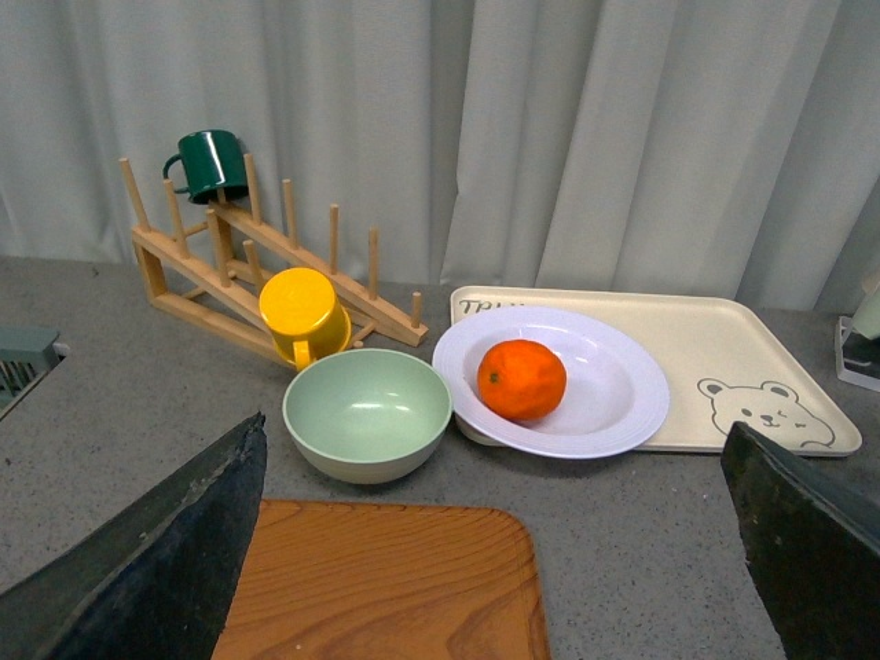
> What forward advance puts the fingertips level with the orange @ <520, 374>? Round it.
approx. 0.32m
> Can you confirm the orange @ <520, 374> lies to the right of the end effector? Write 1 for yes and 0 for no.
1
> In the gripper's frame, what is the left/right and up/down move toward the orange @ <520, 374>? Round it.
right: 0.06m, down: 0.20m
